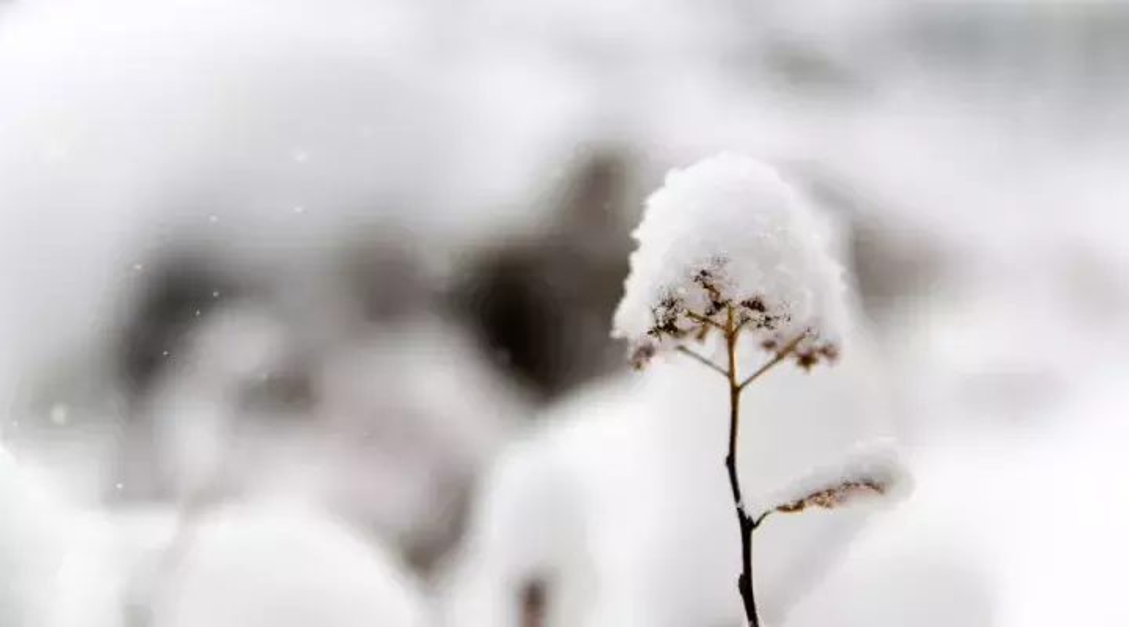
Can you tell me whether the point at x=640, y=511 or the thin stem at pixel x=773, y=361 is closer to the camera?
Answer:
Measured from the camera, the closer of the point at x=640, y=511 and the thin stem at pixel x=773, y=361 is the thin stem at pixel x=773, y=361.
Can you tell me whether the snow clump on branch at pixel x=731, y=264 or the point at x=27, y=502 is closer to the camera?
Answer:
Measured from the camera, the closer of the snow clump on branch at pixel x=731, y=264 and the point at x=27, y=502 is the snow clump on branch at pixel x=731, y=264.
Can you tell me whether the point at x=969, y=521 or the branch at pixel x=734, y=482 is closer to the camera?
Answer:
Measured from the camera, the closer of the point at x=969, y=521 and the branch at pixel x=734, y=482 is the branch at pixel x=734, y=482.
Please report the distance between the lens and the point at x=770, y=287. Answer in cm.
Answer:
The distance from the camera to the point at x=770, y=287 is 30.5 cm.
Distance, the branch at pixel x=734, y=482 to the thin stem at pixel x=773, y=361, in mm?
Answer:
The segment joining the branch at pixel x=734, y=482 and the thin stem at pixel x=773, y=361 has a length of 29 mm.
